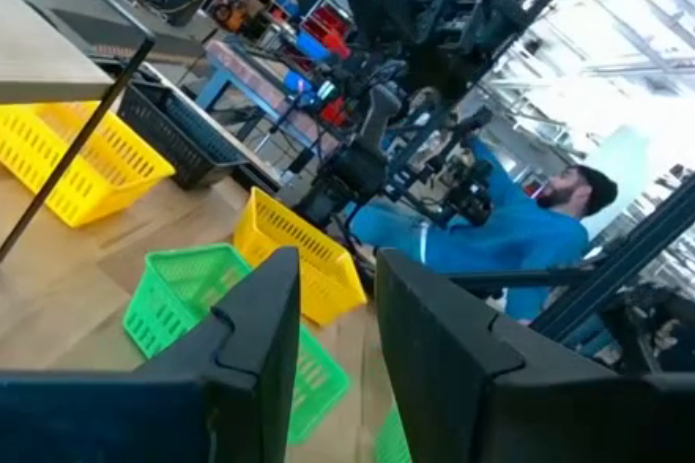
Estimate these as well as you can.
To slide the bright green basket at (x=189, y=276) toward the centre of the photo, which side of it should you push on, left or right?
Left.
Could the gripper sweep through the whole left half of the photo and hit the part of the yellow basket at (x=24, y=133)?
Yes.
